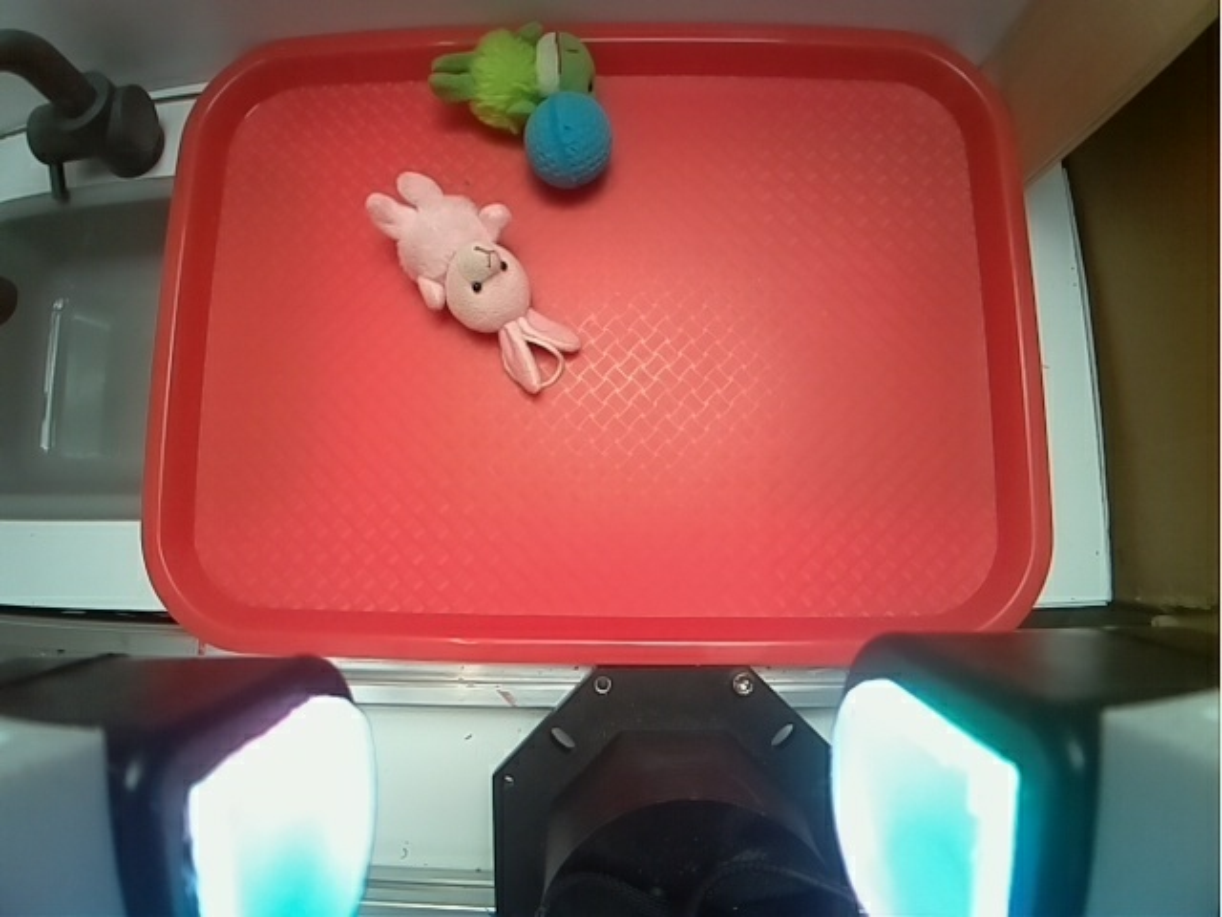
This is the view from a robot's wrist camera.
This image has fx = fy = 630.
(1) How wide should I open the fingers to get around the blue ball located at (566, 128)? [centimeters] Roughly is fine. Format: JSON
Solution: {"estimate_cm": 4}
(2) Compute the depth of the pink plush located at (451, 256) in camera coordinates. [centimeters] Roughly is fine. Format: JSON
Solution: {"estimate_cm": 31}
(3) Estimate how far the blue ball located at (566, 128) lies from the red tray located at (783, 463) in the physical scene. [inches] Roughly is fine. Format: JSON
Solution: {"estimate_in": 8}
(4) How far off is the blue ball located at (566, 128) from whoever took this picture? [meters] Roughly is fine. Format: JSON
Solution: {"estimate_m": 0.30}
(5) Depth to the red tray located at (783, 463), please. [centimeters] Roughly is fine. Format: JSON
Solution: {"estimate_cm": 32}
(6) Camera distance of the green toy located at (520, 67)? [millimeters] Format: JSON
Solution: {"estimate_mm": 312}
